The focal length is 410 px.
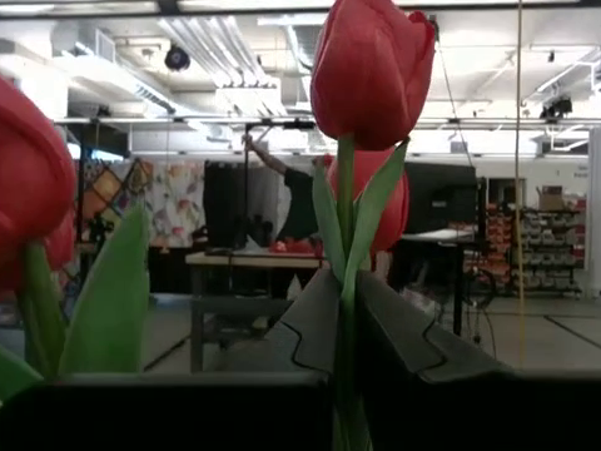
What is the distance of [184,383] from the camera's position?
35 millimetres

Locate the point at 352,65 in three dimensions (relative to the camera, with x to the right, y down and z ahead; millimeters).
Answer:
(14, -42, 106)

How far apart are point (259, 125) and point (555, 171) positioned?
13.106 feet

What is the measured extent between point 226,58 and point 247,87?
0.516 metres

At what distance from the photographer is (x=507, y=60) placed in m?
4.612

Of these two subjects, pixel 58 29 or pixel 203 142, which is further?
pixel 203 142

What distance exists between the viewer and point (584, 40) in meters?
4.252

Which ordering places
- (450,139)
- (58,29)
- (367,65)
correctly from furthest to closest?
(450,139), (58,29), (367,65)

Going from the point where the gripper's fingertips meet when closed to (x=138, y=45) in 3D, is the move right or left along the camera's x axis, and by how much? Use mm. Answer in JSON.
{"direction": "left", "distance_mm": 1905}

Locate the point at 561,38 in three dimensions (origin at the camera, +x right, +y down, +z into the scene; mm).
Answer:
(2832, -2028, 4266)

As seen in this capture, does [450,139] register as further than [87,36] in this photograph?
Yes

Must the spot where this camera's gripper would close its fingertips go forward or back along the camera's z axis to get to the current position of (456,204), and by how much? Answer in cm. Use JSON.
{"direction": "forward", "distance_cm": 284.0}

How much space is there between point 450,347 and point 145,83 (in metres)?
5.660

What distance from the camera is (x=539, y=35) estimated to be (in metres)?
4.235

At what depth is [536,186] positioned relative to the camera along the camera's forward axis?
5.374 m

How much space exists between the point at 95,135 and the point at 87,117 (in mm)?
258

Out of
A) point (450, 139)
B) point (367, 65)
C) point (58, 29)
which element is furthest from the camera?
point (450, 139)

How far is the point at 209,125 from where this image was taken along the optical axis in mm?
5334

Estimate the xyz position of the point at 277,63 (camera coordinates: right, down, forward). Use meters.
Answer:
(-0.267, -1.912, 4.789)

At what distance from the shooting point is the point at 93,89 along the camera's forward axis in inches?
203.19

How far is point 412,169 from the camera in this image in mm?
2929

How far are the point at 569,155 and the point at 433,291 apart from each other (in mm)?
3453

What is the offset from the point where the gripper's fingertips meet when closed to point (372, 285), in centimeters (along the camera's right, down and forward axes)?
(0.3, -0.4, -1.5)

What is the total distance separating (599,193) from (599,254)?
31.46 inches

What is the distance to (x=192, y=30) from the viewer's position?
165.04 inches

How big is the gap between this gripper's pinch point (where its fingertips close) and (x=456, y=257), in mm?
3221

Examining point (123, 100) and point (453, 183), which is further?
point (123, 100)
